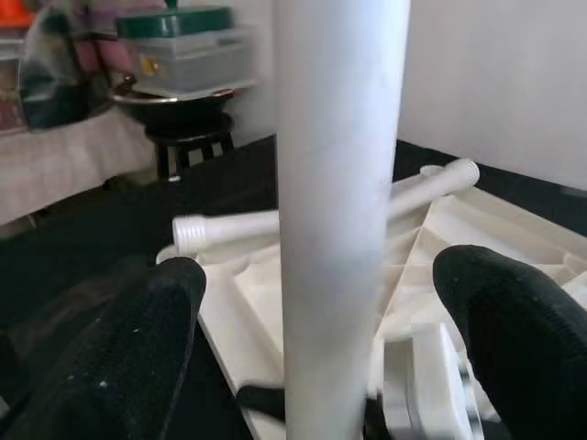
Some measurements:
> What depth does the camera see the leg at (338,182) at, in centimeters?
~11.1 cm
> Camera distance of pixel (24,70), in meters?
~0.861 m
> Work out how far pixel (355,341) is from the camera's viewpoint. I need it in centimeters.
~13.4 cm
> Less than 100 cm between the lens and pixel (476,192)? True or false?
true
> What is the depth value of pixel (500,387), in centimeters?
~7.4 cm
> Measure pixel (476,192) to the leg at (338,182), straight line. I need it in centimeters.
~53.6 cm
